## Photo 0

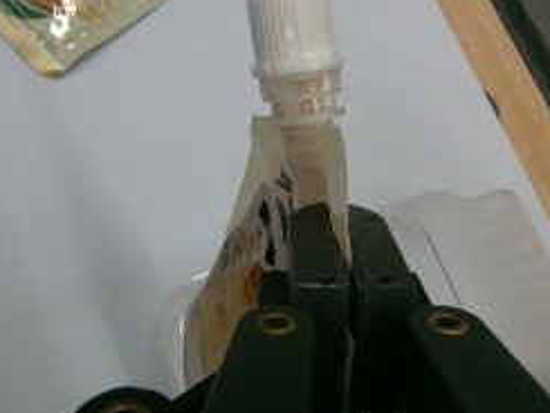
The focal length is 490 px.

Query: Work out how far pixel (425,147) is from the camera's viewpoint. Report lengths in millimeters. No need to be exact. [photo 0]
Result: 408 millimeters.
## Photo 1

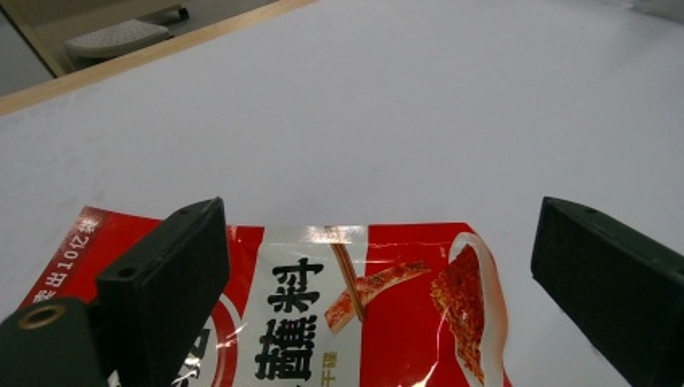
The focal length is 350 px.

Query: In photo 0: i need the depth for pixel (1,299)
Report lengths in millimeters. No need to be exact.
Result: 296 millimeters.
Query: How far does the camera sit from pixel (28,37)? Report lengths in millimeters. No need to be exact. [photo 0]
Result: 345 millimeters.
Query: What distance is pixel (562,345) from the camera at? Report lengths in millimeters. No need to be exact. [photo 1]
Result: 150 millimeters.
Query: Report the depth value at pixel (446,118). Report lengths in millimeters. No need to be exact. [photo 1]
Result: 257 millimeters.
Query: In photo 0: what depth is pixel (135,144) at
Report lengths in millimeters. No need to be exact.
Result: 347 millimeters.
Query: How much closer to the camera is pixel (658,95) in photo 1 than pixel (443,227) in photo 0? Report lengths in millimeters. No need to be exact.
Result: 109 millimeters.
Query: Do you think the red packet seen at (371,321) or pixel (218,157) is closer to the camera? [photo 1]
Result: The red packet seen at (371,321).
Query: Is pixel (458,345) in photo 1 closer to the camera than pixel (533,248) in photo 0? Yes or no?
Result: Yes.
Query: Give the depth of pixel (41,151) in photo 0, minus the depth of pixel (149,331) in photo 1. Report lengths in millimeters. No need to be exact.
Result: 267 millimeters.
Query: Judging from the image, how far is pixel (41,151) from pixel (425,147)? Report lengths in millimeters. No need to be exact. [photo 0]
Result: 293 millimeters.
